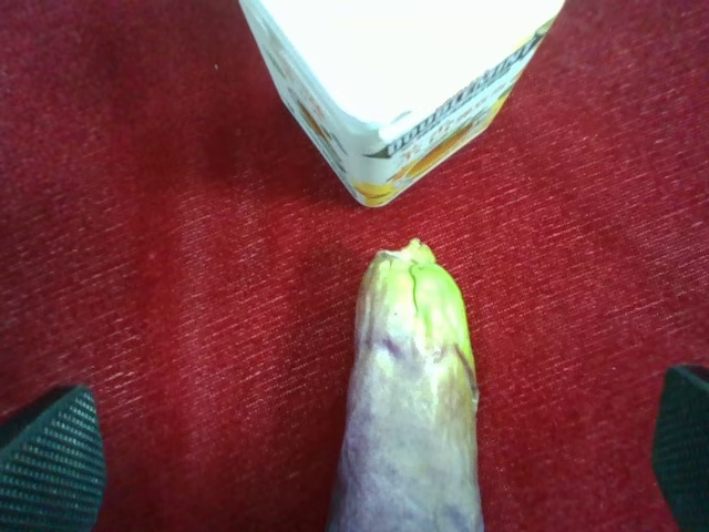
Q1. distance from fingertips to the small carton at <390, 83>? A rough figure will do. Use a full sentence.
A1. The straight-line distance between the gripper tips and the small carton at <390, 83> is 59 mm.

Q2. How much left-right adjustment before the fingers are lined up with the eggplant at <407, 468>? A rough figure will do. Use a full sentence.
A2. Measured sideways from the fingers, the position of the eggplant at <407, 468> is 6 mm to the right.

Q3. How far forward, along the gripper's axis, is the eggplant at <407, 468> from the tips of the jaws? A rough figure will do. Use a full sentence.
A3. Projected onto the approach axis, the distance from the fingertips to the eggplant at <407, 468> comes to 8 mm.

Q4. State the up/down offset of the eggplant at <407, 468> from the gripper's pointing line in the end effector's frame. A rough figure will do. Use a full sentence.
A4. Relative to where the jaws point in the wrist view, the eggplant at <407, 468> is 17 mm down.

